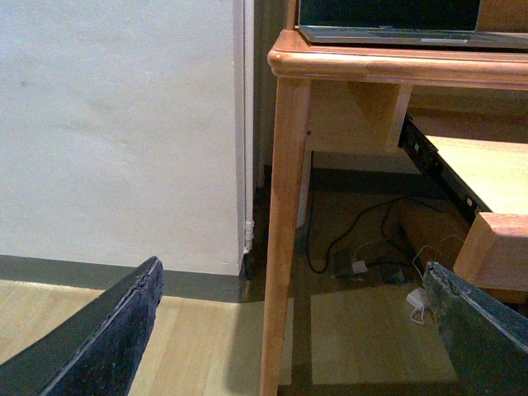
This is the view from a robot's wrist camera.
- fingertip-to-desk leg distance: 303mm
